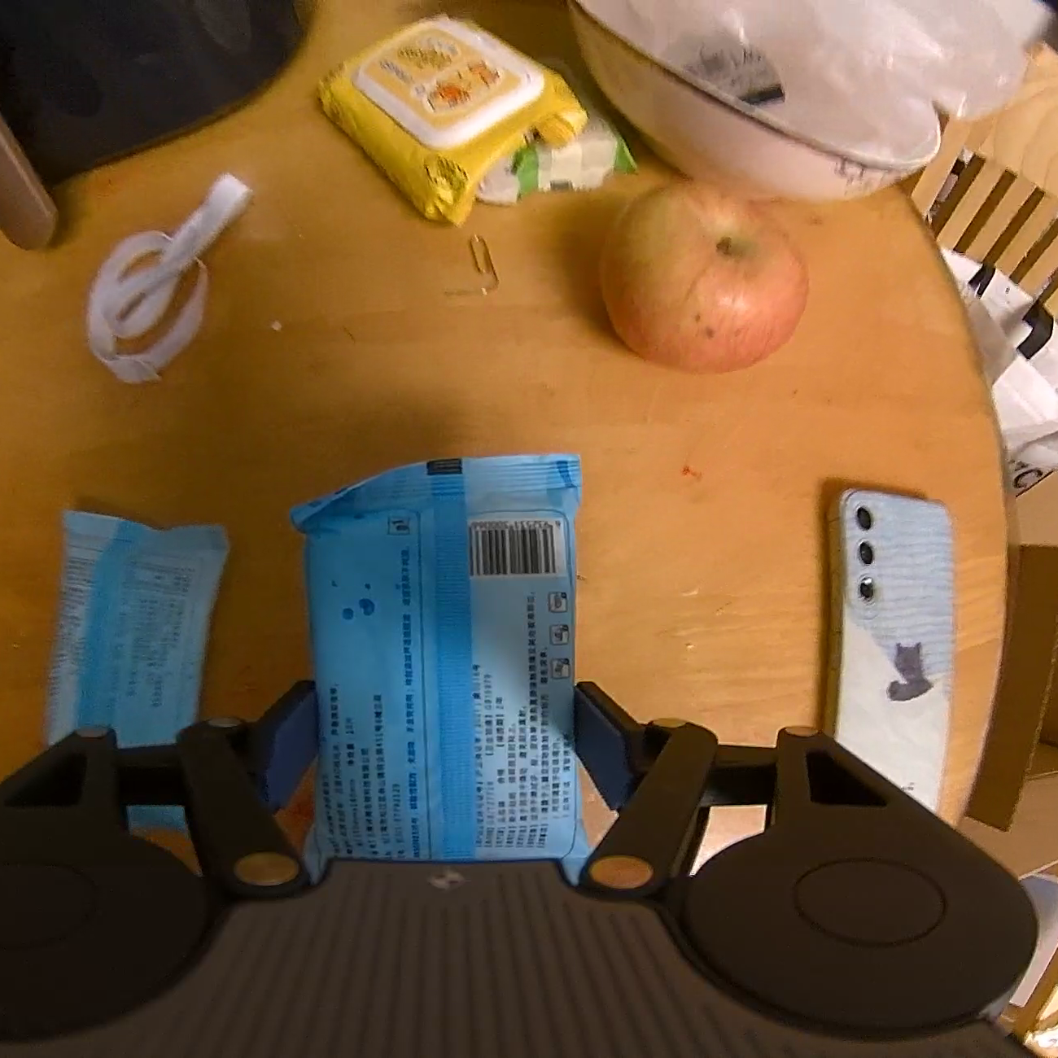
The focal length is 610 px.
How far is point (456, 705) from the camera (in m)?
0.113
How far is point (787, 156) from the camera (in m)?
0.130
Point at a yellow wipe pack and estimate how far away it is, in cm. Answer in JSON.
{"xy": [438, 101], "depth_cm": 16.5}
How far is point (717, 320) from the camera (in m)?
0.153
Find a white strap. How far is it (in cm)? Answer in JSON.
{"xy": [130, 299], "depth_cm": 21.5}
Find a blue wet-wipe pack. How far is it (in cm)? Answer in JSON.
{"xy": [438, 570], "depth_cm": 11.3}
